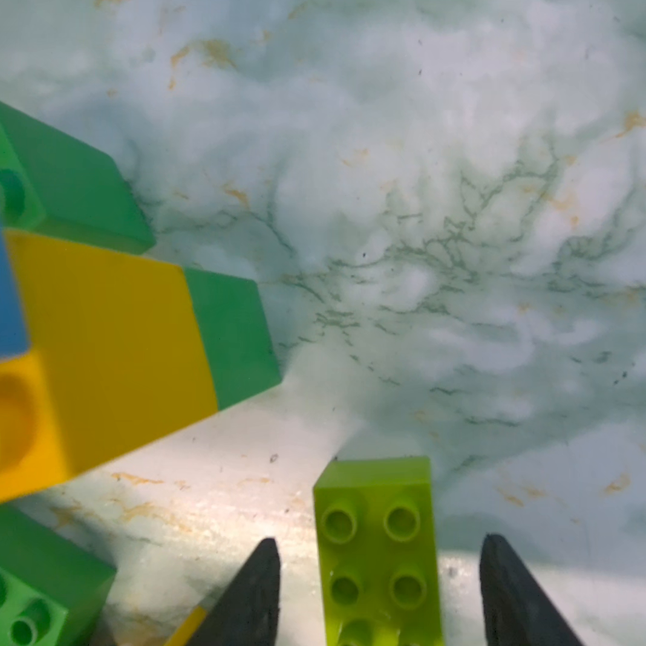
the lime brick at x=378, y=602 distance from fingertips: 0.8 cm
